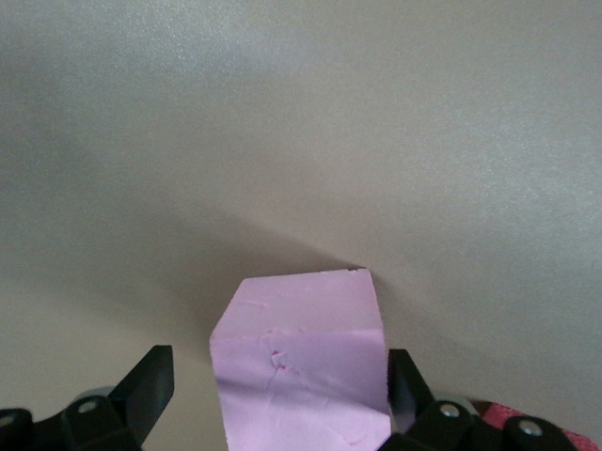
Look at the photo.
Query: So how far away from us is the pink block at x=299, y=362 in this picture (cm)?
Result: 12.7 centimeters
Query: Tell me the sideways distance I'd have to cover to line up with the pink block at x=299, y=362. I need it in cm.
Result: 0.9 centimeters right
Query: Up or down, going by the wrist camera, to point the end effector at the pink block at x=299, y=362?
Result: Up
